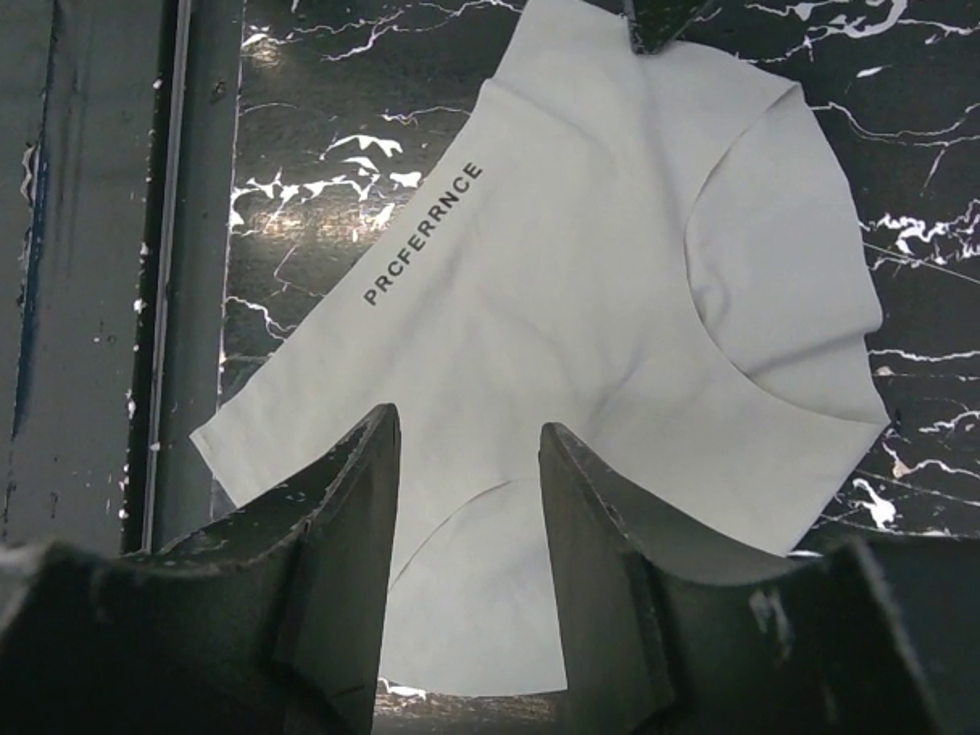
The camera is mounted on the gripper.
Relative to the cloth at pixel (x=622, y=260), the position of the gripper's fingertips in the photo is lower.
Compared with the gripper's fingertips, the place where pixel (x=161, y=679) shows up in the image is lower.
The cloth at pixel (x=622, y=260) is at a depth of 27.4 cm.
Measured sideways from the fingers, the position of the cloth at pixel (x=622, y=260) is 6.8 cm to the right.
